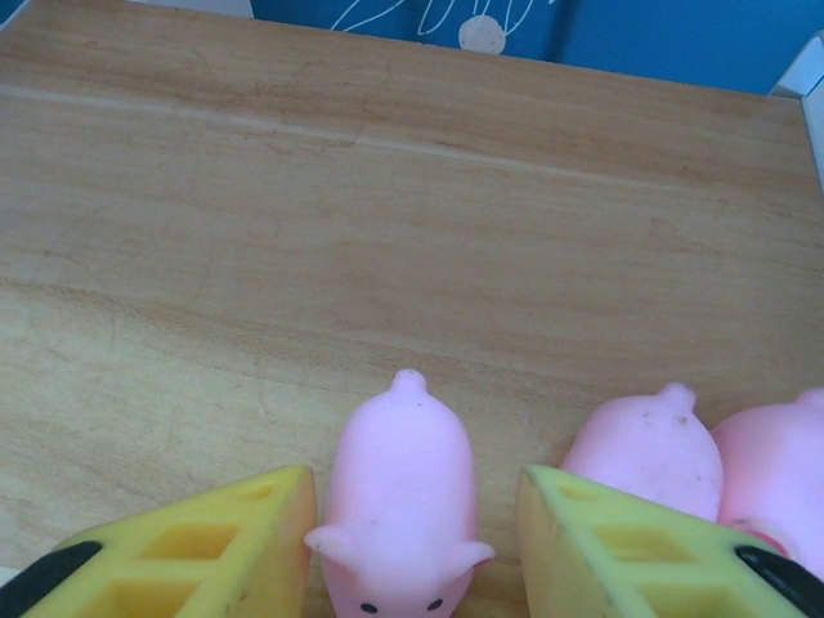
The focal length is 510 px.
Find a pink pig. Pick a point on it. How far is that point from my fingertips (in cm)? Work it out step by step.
Where the fingertips would meet: pixel (416, 490), depth ≈ 9.4 cm
Pink pig: pixel (395, 541), depth ≈ 8.3 cm
Ahead = object depth - fingertip depth = 8.3 - 9.4 = -1.1 cm
Right of the fingertips ≈ -0.4 cm
Down from the fingertips ≈ 0.5 cm
Distance = sqrt(ahead^2 + right^2 + down^2) = sqrt((-1.1)^2 + (-0.4)^2 + 0.5^2) = 1.3 cm
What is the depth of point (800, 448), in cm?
9.6
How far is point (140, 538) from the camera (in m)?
0.065
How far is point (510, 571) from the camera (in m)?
0.108
